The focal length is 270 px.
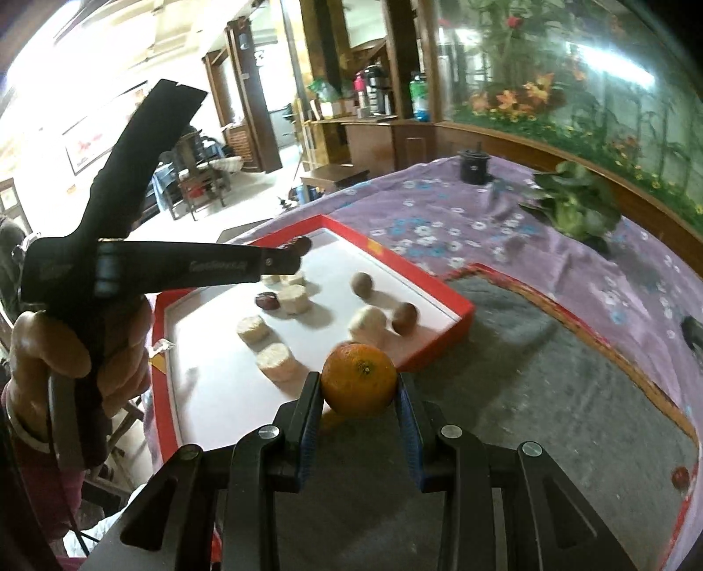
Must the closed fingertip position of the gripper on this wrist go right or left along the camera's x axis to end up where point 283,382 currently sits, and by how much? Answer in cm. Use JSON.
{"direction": "left", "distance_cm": 5.6}

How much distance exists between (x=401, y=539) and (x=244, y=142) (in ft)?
14.18

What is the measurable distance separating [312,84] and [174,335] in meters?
2.02

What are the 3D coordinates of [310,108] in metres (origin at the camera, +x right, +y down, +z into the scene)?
(-0.328, -1.541, 1.611)

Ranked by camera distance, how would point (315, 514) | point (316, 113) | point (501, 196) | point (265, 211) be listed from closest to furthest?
1. point (315, 514)
2. point (501, 196)
3. point (316, 113)
4. point (265, 211)

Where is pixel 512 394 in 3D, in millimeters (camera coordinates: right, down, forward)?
(122, 63, 176)

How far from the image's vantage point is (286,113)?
3454mm

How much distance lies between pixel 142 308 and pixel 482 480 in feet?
0.51

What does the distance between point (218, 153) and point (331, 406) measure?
3766mm

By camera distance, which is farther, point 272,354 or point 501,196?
point 501,196

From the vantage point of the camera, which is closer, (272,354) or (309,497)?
(309,497)

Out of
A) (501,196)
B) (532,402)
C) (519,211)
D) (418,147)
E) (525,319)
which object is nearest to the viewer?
(532,402)

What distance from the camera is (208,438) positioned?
0.17m

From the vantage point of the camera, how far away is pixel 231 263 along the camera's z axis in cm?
10.4

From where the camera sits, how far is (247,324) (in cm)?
23.2

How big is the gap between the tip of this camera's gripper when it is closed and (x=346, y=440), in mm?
68

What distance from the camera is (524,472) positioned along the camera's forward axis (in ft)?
0.18

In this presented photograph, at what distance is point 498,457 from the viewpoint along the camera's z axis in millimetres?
65

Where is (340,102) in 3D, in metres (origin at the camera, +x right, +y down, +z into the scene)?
(-0.101, -1.520, 1.527)

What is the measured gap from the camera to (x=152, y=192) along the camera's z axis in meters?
2.87

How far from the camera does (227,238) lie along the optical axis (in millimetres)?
1010

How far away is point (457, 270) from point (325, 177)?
1.36 meters

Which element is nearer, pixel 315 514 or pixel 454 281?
pixel 315 514

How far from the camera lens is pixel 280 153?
3.53 m

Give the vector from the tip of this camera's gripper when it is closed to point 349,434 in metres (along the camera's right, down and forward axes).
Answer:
(-0.005, 0.049, 0.046)

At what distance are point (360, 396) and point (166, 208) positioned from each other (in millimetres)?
3959

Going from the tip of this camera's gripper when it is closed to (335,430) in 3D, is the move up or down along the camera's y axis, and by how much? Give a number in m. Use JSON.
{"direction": "down", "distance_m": 0.046}
